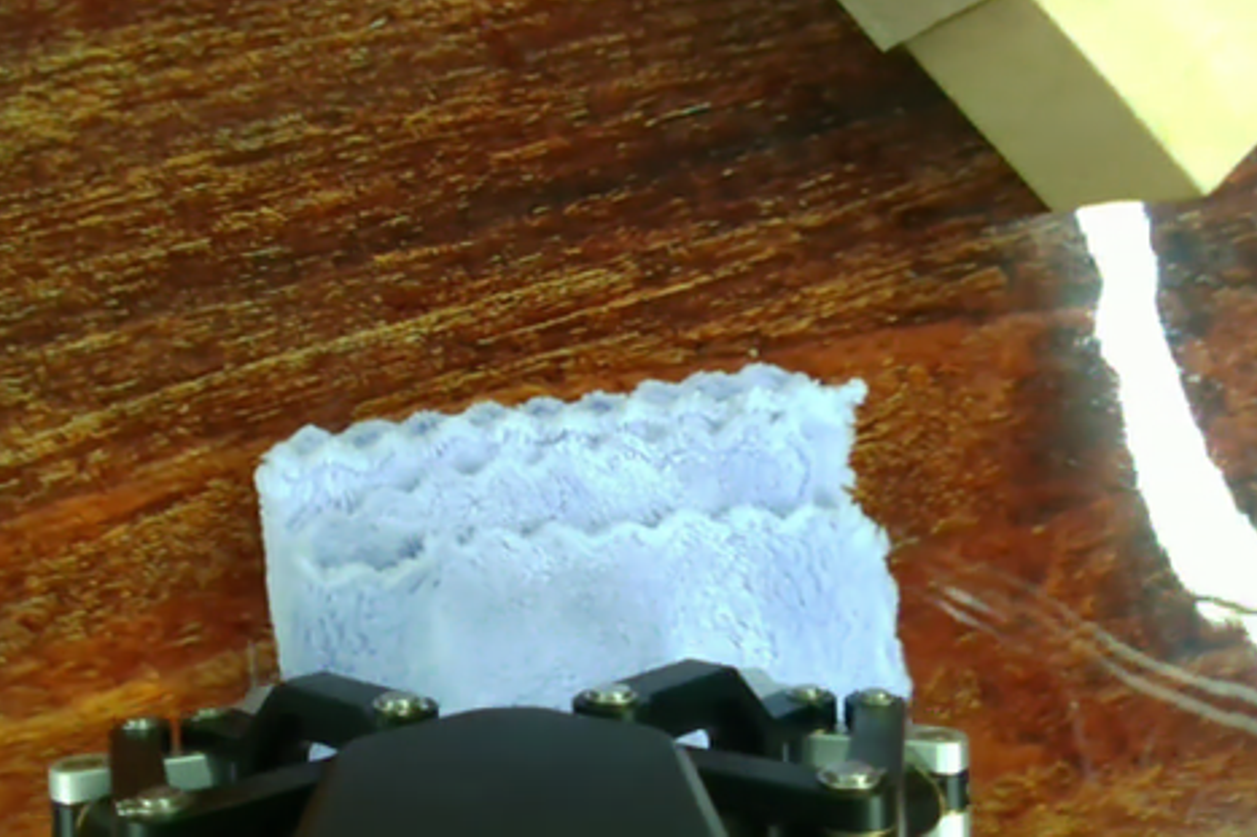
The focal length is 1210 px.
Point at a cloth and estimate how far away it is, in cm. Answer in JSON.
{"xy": [547, 544], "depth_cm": 27.6}
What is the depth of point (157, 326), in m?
0.295
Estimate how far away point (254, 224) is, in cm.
29.5
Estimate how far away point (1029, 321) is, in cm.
31.5
